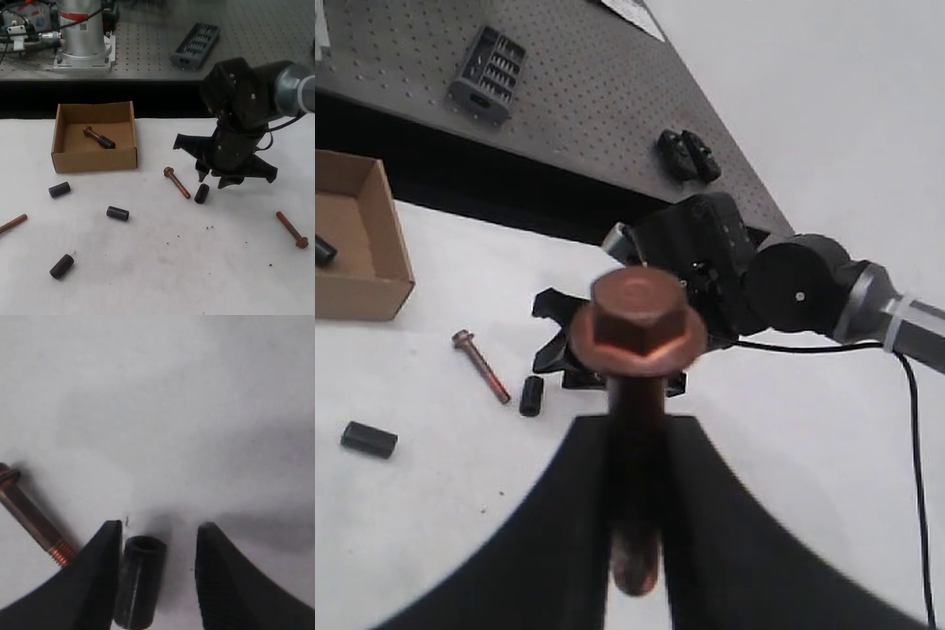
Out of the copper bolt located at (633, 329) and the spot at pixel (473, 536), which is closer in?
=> the copper bolt located at (633, 329)
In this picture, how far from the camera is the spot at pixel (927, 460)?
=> ~34.0 inches
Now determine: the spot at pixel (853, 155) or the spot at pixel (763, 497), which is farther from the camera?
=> the spot at pixel (853, 155)
